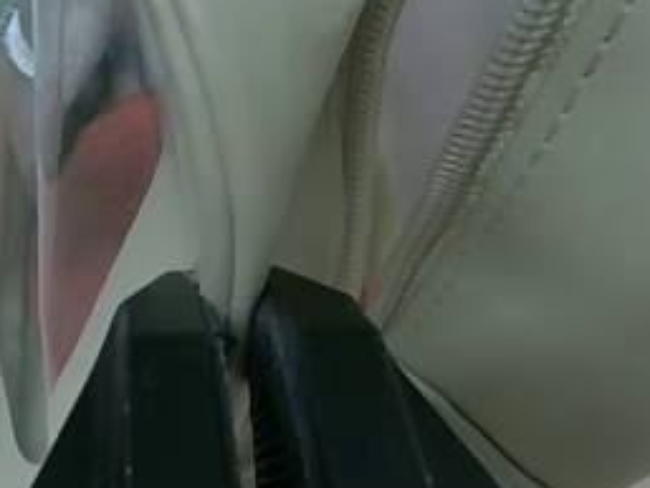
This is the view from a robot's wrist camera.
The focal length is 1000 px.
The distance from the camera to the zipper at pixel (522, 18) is 84 mm.
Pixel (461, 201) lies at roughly 93 mm from the camera.
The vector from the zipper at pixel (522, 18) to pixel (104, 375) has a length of 44 mm.
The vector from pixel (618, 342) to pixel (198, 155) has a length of 44 mm.
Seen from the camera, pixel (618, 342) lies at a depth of 101 mm.
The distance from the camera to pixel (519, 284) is 97 mm.
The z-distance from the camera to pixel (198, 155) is 86 mm.
